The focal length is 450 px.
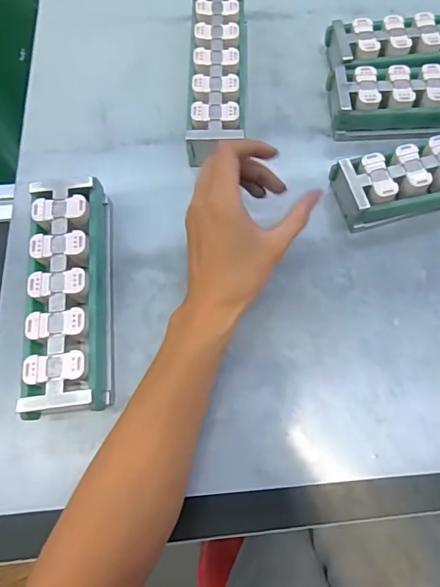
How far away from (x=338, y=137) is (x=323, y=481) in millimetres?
319

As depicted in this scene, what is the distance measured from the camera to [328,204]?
0.42m

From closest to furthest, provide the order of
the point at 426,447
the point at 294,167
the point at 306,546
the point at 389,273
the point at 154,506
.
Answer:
the point at 154,506
the point at 426,447
the point at 389,273
the point at 294,167
the point at 306,546

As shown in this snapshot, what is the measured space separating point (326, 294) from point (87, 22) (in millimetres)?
424

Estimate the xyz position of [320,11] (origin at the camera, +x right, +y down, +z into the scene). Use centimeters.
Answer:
(11.8, -33.5, 50.1)

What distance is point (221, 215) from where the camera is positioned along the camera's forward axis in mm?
329

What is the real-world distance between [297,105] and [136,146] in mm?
174

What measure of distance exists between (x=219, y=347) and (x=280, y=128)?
0.25 m

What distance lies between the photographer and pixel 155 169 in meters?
0.45

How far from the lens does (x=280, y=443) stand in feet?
1.20

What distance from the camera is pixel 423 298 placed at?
388mm

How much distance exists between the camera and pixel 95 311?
0.37 metres

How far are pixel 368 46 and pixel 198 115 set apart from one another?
18.6 centimetres

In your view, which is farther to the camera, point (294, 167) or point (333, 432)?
point (294, 167)

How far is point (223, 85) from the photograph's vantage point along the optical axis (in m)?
0.42

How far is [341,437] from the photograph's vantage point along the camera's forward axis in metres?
0.36

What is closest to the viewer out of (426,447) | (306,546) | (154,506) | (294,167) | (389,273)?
(154,506)

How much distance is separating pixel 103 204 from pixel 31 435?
204 mm

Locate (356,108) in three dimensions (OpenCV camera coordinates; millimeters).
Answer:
(132, -180, 411)

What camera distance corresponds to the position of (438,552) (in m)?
0.46

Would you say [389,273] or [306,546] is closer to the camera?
[389,273]

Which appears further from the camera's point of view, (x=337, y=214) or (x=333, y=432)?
(x=337, y=214)

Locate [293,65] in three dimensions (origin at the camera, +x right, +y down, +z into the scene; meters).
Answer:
(0.082, -0.256, 0.479)
